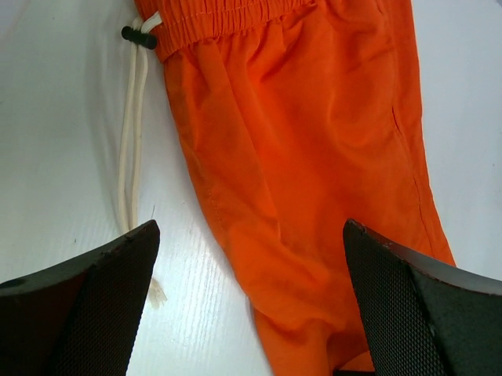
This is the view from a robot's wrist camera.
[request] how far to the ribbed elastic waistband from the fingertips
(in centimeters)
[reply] 15.9 centimetres.
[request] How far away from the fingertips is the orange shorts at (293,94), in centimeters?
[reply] 15.4 centimetres.
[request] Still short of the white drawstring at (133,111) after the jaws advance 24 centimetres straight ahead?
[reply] No.
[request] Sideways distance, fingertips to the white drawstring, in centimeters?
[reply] 8.6 centimetres to the left.
